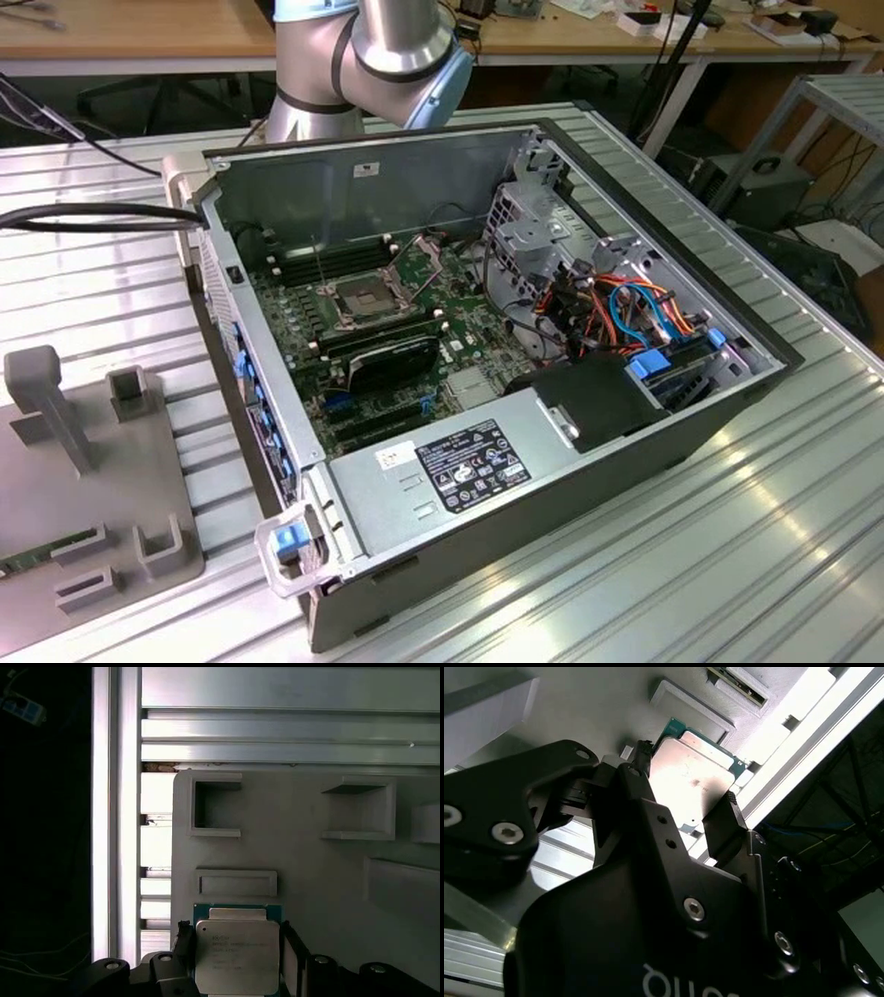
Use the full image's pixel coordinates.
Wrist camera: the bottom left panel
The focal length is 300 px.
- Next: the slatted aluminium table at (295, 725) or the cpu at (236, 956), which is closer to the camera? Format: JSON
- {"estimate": "cpu"}
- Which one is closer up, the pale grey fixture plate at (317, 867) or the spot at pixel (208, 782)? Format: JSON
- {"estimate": "spot at pixel (208, 782)"}
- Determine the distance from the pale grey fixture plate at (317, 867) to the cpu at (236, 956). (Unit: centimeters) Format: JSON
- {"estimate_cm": 10.2}
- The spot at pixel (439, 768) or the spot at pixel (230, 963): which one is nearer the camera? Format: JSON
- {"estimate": "spot at pixel (230, 963)"}
